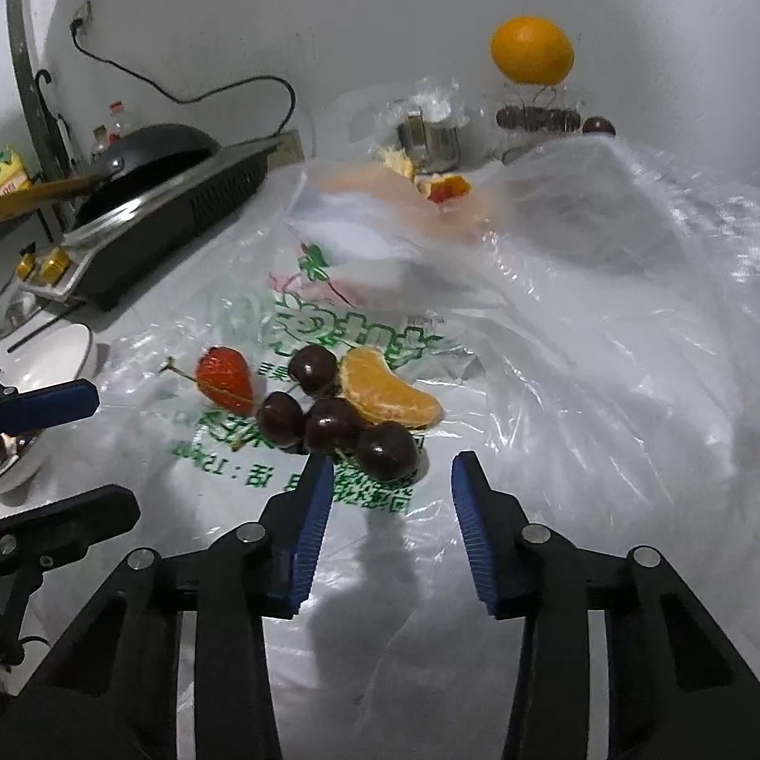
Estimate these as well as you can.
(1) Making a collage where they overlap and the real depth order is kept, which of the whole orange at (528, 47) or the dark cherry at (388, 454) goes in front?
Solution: The dark cherry.
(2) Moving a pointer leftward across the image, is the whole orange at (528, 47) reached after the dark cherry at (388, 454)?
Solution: No.
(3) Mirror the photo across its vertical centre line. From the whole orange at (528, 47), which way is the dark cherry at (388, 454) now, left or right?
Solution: Right.
